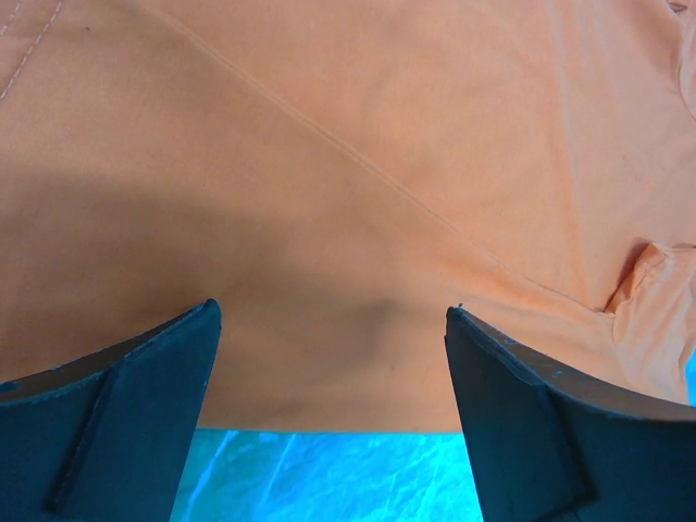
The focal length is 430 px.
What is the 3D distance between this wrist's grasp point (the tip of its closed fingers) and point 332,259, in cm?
3.7

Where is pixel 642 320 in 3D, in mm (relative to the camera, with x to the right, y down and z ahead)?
(262, 50, 374)

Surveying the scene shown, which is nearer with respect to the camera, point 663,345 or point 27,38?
point 27,38

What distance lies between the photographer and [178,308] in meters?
0.15

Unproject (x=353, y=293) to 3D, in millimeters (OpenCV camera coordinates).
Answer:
(3, 13, 189)

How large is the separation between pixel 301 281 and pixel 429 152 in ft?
0.29

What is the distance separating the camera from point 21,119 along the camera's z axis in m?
0.12

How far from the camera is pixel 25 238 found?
4.73 inches

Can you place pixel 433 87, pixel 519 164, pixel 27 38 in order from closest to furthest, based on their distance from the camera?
pixel 27 38
pixel 433 87
pixel 519 164

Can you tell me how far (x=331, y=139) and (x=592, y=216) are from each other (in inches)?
8.85

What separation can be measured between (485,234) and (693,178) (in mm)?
316

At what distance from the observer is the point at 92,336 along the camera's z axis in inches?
5.22

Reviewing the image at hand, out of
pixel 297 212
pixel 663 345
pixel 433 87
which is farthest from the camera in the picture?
pixel 663 345

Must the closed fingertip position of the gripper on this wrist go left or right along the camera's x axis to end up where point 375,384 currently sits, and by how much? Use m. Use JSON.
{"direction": "right", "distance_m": 0.020}

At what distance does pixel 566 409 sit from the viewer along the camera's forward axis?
68mm

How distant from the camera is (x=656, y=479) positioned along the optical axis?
0.05 metres

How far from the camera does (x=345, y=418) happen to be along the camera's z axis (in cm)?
19.6

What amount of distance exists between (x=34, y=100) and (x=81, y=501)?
0.346ft

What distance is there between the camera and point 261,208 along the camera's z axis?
0.525 ft

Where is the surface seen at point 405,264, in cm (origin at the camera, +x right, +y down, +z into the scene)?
(2.8, 0.0, 20.5)

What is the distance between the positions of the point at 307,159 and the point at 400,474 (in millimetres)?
167

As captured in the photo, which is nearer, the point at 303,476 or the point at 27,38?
the point at 27,38

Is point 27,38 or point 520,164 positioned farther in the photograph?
point 520,164

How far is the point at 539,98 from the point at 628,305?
0.676 ft

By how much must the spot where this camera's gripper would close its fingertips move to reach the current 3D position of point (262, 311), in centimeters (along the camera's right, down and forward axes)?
(-2.7, 0.1, 1.6)

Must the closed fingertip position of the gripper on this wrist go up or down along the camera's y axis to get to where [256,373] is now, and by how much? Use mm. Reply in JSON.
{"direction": "down", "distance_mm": 25}

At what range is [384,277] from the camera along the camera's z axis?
0.653 feet
